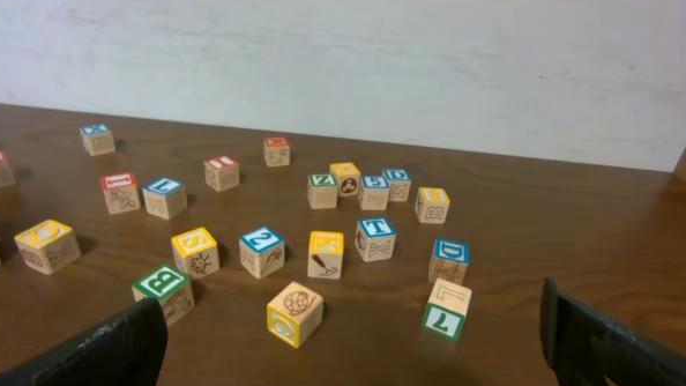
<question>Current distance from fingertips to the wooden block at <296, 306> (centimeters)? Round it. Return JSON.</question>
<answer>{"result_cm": 19}</answer>
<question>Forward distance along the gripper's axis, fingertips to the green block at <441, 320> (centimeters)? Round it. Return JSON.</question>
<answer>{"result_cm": 16}</answer>
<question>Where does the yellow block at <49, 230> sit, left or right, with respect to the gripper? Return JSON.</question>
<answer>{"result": "left"}</answer>
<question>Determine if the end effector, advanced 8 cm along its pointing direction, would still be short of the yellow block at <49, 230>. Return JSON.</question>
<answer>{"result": true}</answer>
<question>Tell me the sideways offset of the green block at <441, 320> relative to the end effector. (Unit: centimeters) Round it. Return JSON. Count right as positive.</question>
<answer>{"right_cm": 7}</answer>
